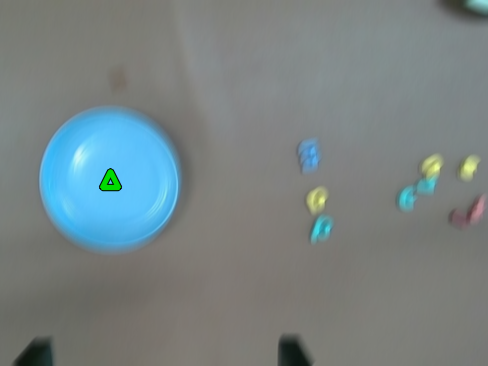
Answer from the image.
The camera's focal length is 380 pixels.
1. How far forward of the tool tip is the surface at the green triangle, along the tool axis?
15.9 in
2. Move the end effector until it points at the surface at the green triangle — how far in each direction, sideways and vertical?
4.3 in to the left; 2.4 in up
